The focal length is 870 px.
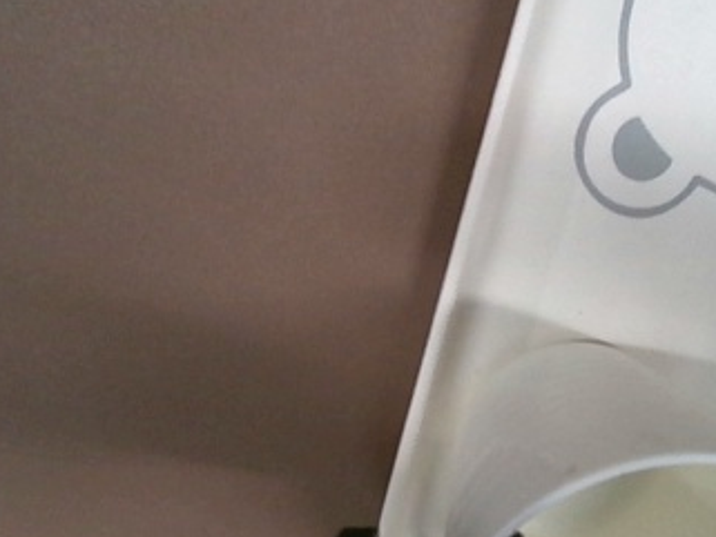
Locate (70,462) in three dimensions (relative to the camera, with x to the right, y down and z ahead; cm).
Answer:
(-6.9, 4.7, 22.1)

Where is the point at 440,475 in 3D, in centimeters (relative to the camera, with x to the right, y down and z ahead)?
(2.1, 5.1, 21.3)

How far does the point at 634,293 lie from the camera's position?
0.203m

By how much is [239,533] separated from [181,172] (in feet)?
0.303

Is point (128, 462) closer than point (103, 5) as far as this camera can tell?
No

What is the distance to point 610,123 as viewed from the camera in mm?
193

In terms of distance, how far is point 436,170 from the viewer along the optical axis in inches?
7.89

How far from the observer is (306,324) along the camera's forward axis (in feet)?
0.691

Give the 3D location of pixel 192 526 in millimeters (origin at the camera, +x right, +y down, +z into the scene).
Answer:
(-41, 65, 225)

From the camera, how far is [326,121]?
7.83 inches

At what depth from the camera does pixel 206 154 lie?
0.662 ft

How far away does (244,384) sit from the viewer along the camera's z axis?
0.705 feet

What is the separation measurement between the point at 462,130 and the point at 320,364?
6.6 centimetres

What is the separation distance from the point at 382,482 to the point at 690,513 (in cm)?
7.7

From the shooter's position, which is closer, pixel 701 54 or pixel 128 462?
pixel 701 54

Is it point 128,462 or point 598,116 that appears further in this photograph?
point 128,462

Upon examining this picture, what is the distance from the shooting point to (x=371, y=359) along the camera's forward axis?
21.2cm

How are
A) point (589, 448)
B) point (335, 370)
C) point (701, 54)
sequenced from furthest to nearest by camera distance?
1. point (335, 370)
2. point (701, 54)
3. point (589, 448)

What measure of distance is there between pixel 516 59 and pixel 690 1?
4.2 centimetres

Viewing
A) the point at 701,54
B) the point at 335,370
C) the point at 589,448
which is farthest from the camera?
the point at 335,370

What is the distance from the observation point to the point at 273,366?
214 millimetres

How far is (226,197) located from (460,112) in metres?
0.057

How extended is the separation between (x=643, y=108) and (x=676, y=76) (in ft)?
0.034
